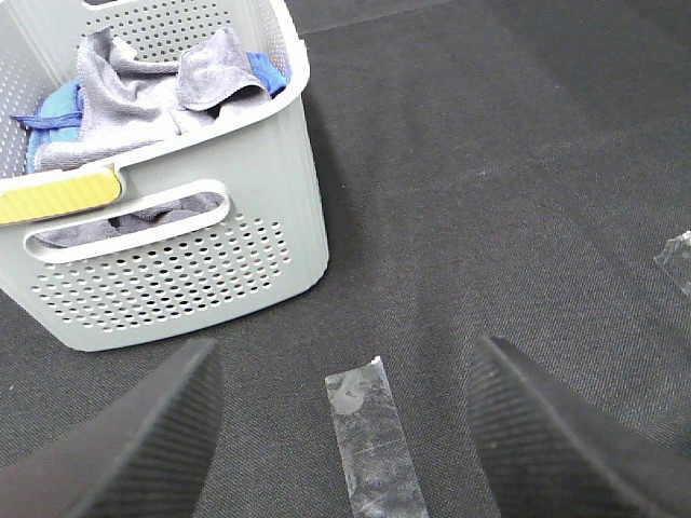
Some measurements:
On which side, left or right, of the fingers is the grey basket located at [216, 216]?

Left.

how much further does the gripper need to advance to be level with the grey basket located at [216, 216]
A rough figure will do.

About 22 cm.

